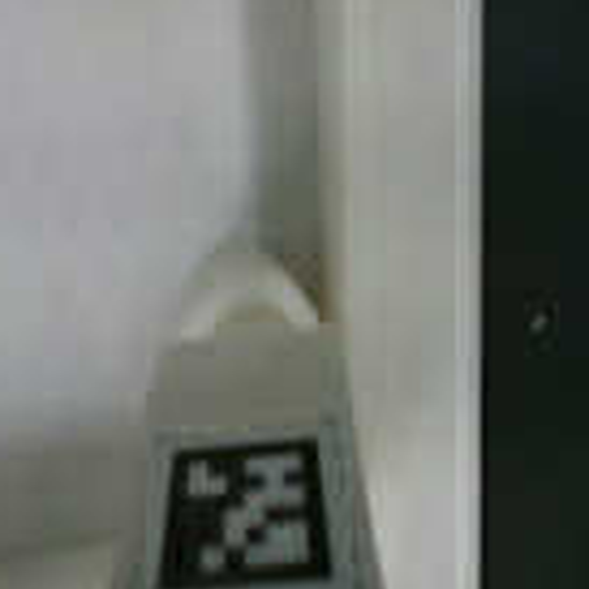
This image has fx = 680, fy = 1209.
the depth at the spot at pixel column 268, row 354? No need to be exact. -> Approx. 11 centimeters.
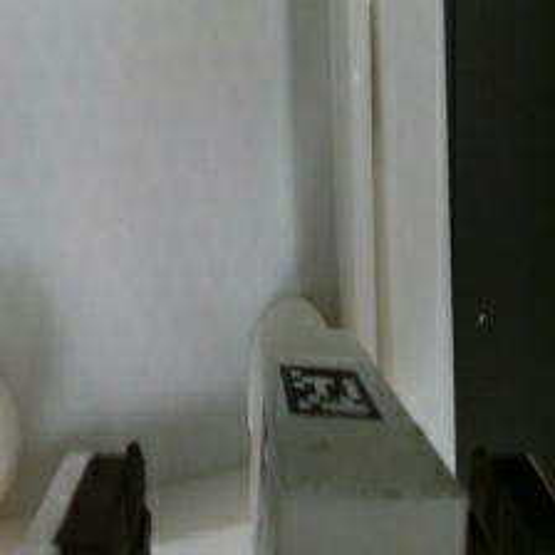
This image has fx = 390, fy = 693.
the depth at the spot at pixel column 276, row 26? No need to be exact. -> Approx. 14 centimeters.
